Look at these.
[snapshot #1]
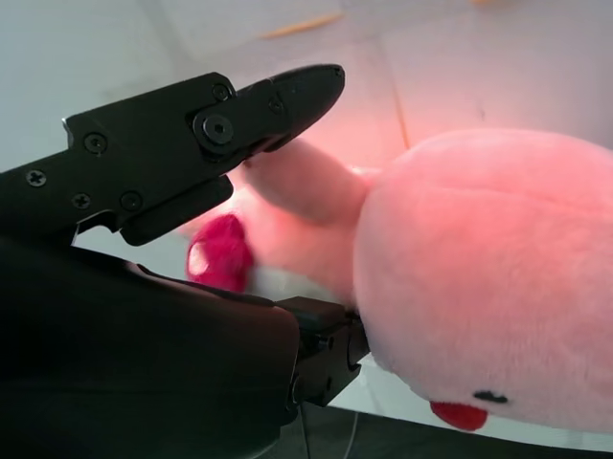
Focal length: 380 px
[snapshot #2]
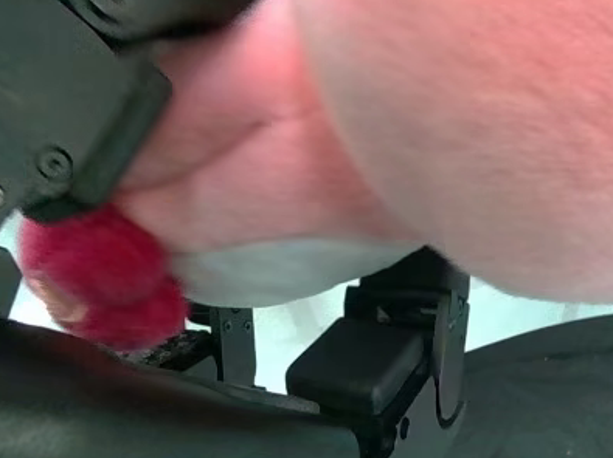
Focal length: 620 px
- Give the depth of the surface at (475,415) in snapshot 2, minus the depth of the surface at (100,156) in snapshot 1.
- 61.1 centimeters
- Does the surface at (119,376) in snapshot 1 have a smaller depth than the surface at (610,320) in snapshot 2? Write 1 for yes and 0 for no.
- 1
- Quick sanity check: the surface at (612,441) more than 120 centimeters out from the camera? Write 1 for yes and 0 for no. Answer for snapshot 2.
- 0
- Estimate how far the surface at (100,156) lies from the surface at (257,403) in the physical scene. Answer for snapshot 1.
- 5.6 centimeters
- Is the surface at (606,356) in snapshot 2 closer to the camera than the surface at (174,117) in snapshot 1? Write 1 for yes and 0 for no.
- 0
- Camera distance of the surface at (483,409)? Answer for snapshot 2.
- 68.0 centimeters
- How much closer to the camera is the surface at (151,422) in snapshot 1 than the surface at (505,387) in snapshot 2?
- 62.8 centimeters
